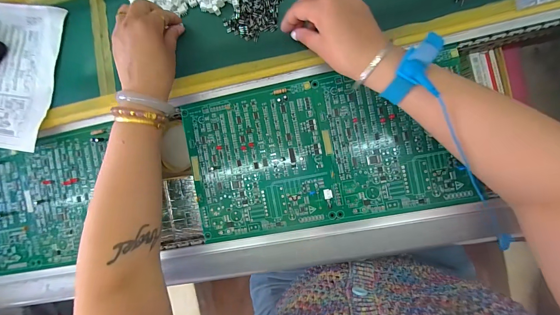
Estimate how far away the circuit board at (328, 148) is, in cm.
34.7
